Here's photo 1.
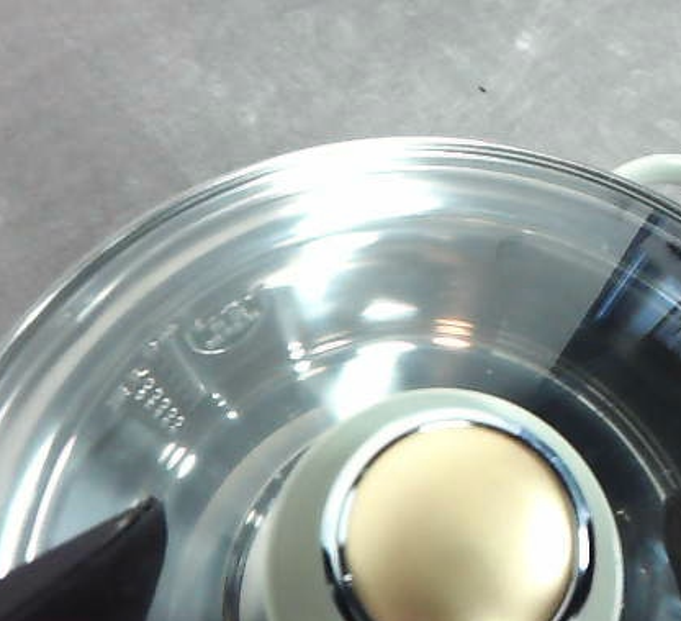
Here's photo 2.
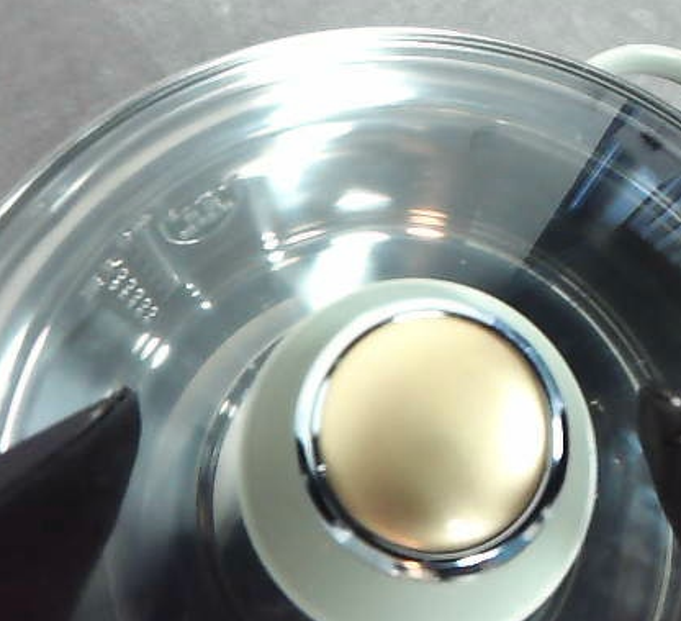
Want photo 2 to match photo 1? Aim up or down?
Up.
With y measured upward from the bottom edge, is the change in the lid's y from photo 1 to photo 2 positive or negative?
Positive.
